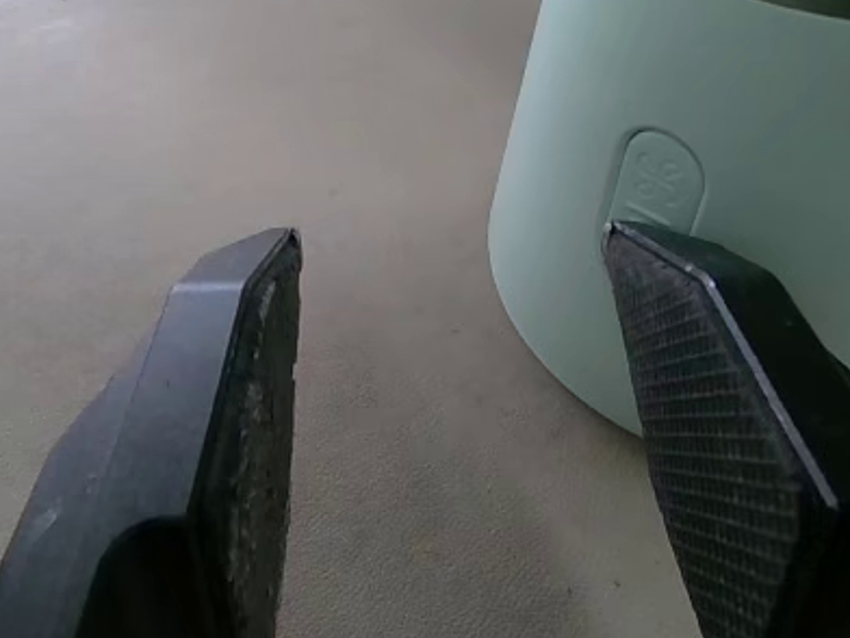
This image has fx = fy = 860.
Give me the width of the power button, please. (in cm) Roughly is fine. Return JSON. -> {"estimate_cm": 1}
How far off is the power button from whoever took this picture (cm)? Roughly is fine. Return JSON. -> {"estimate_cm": 10}
